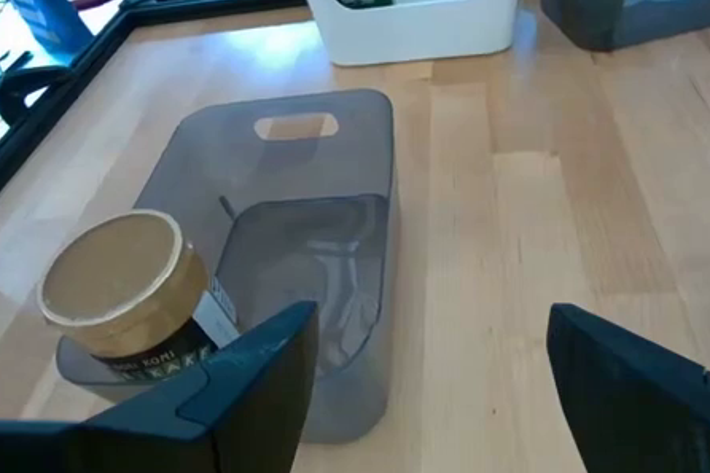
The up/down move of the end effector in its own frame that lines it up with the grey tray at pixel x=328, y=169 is 23 millimetres down.
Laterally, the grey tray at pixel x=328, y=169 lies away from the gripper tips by 53 millimetres left.
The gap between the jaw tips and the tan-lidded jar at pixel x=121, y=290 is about 152 millimetres.
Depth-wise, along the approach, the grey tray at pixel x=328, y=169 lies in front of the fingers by 263 millimetres.
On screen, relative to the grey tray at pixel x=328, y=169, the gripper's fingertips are lower.
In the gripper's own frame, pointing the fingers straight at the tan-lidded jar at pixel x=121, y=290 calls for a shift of 118 millimetres left and 35 millimetres down.
